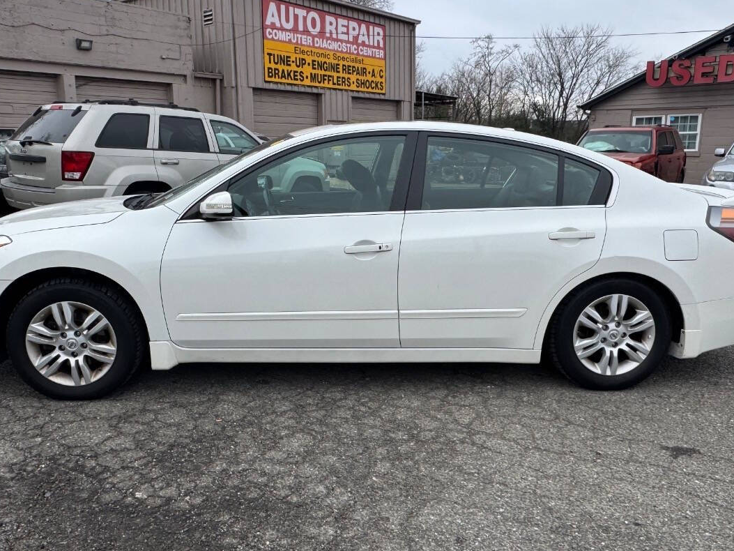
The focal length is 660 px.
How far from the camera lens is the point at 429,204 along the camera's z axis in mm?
3742

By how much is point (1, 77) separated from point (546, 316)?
12.6 metres

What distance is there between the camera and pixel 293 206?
3.72 meters

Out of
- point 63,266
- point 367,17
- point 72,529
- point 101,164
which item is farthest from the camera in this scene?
point 367,17

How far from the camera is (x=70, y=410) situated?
3.56 m

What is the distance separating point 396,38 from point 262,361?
59.7 ft

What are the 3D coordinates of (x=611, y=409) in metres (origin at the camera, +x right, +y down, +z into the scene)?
(1.35, 0.74, 3.70)

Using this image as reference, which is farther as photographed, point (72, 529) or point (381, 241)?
point (381, 241)

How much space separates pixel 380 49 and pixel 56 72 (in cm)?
971

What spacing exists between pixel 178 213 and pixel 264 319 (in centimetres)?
76

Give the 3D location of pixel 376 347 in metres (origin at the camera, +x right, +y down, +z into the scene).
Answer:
(0.05, 0.41, 3.74)

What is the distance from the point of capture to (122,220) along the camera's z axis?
366cm

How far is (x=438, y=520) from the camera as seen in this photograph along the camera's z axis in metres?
2.62

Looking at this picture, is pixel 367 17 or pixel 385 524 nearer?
pixel 385 524

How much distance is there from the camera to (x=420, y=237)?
3651 mm

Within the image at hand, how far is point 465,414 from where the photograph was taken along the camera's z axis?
3.61m

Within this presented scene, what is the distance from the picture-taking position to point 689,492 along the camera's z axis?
2.85m

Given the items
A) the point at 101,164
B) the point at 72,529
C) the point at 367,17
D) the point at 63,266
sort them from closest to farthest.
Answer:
the point at 72,529 < the point at 63,266 < the point at 101,164 < the point at 367,17

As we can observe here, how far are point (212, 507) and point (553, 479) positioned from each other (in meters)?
1.47

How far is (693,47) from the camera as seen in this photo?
68.5ft

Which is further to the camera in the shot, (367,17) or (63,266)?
(367,17)

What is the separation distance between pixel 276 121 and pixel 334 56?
107 inches

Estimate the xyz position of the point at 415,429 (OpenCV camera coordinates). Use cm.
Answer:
(25, 79, 342)
